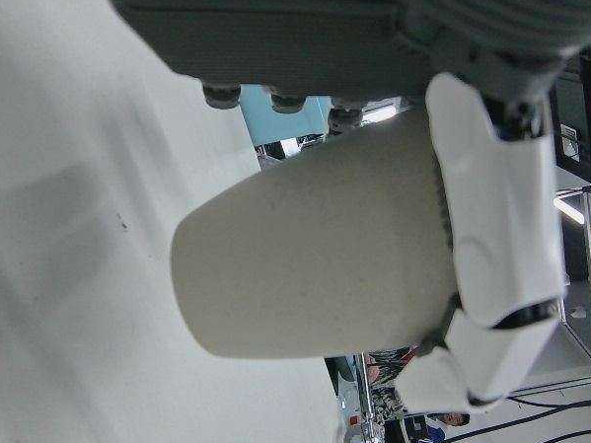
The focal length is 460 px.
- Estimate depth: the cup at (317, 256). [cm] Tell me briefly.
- About 11.2 cm.
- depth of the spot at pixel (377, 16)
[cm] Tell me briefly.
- Roughly 7.6 cm from the viewpoint.
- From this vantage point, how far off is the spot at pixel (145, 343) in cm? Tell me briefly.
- 23.2 cm.
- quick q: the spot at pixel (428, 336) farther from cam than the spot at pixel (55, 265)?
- no
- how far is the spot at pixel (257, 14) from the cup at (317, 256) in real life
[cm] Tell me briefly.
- Somewhere around 5.7 cm.
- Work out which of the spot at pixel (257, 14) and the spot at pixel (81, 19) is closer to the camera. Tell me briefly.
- The spot at pixel (257, 14), by the look of it.
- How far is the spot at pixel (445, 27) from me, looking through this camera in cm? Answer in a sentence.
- I'd say 7.2 cm.
